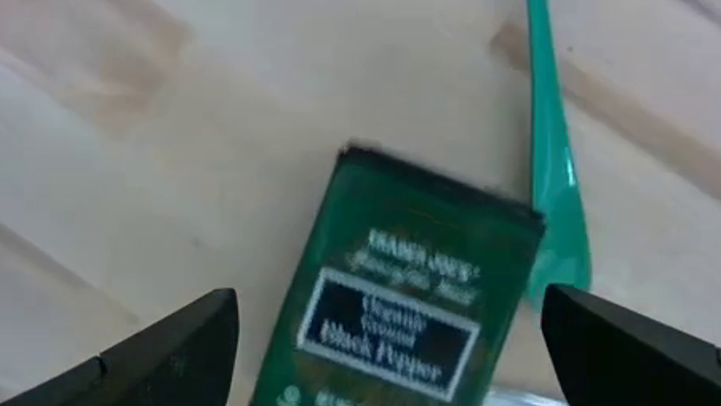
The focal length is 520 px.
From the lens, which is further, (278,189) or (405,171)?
(278,189)

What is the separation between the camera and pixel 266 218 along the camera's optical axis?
0.540 ft

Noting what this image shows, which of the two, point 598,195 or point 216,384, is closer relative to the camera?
point 216,384

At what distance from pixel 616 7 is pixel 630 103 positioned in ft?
0.10

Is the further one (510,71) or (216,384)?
(510,71)

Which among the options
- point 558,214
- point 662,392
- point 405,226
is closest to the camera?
point 662,392

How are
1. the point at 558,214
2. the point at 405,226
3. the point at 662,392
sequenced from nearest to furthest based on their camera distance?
the point at 662,392, the point at 405,226, the point at 558,214

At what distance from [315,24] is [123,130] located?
6.9 centimetres

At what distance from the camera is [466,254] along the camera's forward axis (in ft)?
0.43

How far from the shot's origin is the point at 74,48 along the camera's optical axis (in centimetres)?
16.7

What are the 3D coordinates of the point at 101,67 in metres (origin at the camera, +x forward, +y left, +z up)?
(0.166, 0.083, 0.043)

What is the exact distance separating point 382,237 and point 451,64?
0.206 ft

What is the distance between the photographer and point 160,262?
0.544ft

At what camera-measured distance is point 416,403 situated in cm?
13.4

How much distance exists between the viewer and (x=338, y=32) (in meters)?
0.16

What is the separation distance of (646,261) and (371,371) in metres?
0.09

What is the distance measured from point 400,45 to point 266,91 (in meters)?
0.04

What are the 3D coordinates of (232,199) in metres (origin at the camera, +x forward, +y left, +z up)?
(0.165, 0.041, 0.001)

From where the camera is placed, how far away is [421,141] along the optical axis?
16.3 centimetres

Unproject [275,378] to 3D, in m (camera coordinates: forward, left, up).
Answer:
(0.135, 0.022, -0.046)

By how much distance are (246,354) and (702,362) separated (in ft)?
0.42

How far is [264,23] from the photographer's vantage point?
16.4 centimetres

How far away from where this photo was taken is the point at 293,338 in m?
0.14
